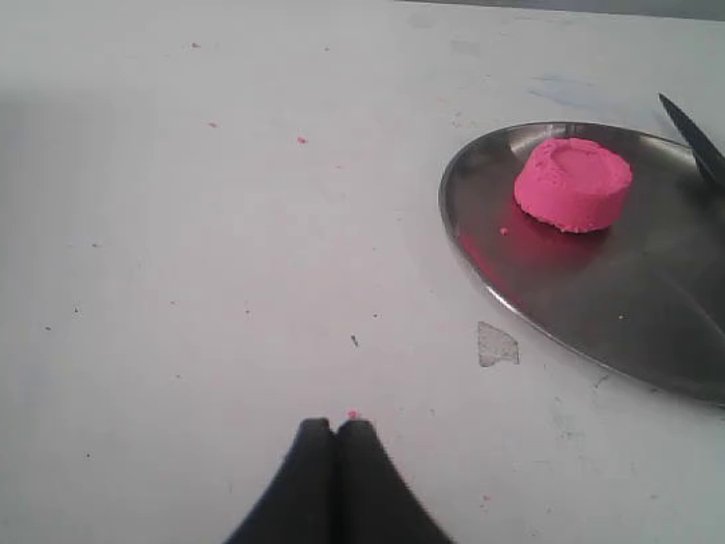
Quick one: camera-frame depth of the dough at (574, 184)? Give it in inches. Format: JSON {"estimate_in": 15.7}
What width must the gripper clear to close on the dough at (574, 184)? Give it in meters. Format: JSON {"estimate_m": 0.063}
